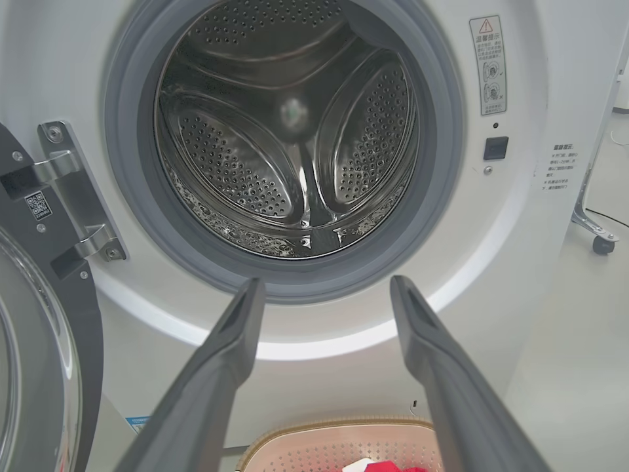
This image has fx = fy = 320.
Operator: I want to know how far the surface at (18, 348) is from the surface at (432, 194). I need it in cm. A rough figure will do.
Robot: roughly 36 cm
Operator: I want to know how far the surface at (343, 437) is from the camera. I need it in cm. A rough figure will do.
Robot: Somewhere near 40 cm.
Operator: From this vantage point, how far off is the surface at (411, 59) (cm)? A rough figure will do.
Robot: Somewhere near 28 cm.
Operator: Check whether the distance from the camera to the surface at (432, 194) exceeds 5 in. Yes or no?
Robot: yes
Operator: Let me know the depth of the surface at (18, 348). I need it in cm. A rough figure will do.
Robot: Looks like 21 cm.
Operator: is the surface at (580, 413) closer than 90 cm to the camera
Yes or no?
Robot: yes
